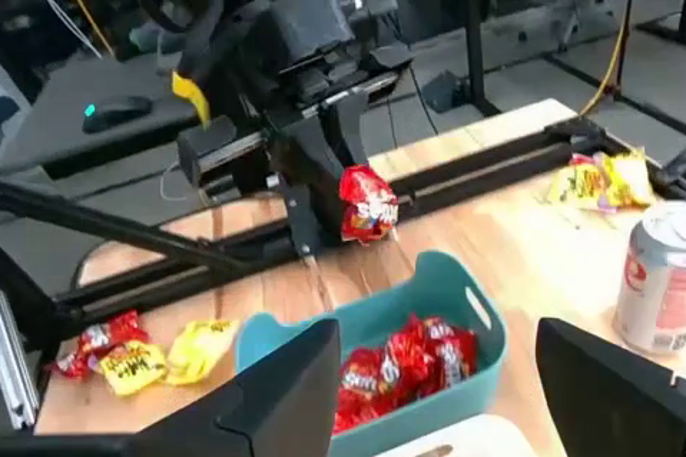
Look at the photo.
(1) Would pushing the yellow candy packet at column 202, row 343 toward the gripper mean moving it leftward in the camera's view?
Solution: no
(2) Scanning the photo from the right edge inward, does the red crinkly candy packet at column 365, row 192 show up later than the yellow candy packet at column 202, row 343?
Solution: no
